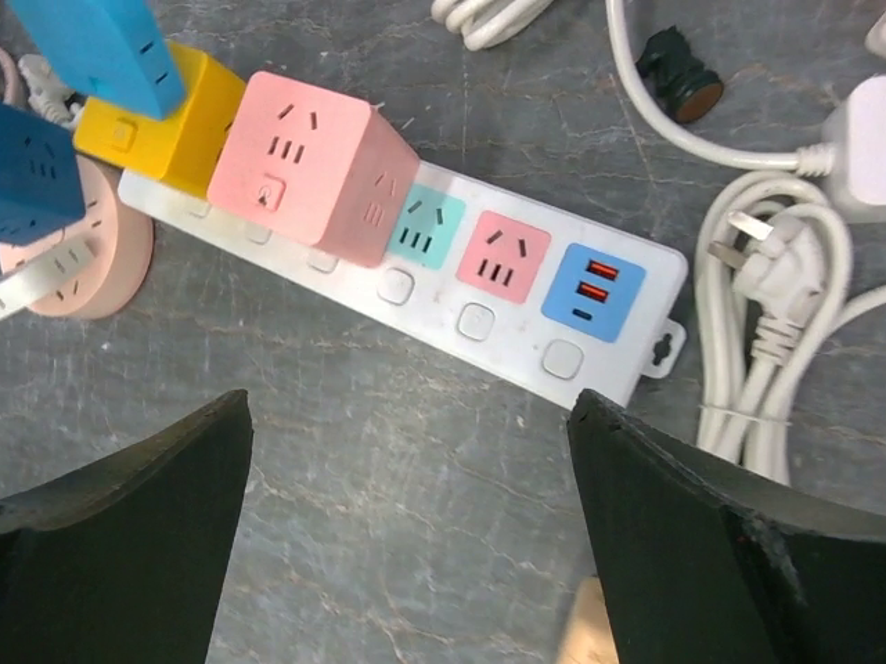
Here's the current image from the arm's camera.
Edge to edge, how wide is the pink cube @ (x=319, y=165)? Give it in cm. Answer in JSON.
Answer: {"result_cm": 8}
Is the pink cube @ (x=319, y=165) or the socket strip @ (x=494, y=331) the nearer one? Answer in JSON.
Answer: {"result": "pink cube"}
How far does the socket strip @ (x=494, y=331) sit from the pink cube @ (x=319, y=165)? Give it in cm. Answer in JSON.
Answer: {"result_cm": 10}
